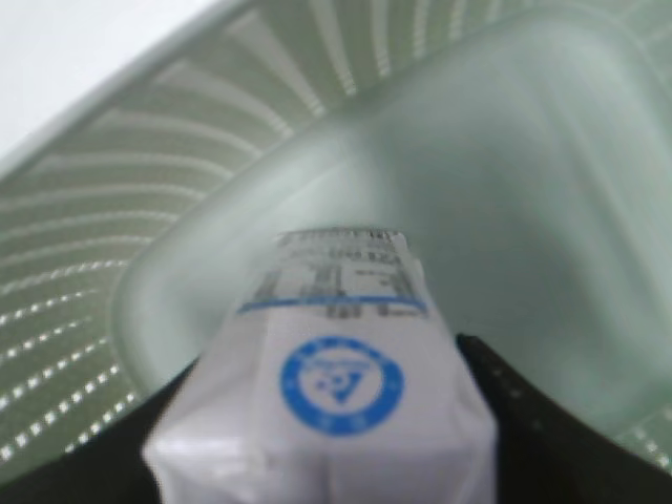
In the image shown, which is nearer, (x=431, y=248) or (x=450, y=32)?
(x=450, y=32)

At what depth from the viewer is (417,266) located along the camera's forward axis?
158 mm

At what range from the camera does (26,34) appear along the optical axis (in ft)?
0.50

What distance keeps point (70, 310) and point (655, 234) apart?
0.17 m

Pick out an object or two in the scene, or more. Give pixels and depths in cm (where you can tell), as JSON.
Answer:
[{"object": "basket floor", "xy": [504, 189], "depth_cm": 15.5}, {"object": "milk carton", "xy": [331, 394]}]

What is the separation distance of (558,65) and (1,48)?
163mm

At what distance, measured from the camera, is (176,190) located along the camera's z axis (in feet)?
0.43

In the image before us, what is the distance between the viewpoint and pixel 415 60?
142mm

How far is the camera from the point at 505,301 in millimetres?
161

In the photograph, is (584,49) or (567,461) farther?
(584,49)

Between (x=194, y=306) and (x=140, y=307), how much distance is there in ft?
0.06

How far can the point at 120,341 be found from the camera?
0.16 meters

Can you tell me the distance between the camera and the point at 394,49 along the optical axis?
0.433 feet

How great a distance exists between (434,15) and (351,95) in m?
0.03

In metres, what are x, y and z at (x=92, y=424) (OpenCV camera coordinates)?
(-0.069, 0.053, 0.146)

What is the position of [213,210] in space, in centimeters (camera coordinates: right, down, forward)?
(-3.7, -0.8, 15.4)

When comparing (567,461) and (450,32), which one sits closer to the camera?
(567,461)

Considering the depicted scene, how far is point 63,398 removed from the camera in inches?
5.52
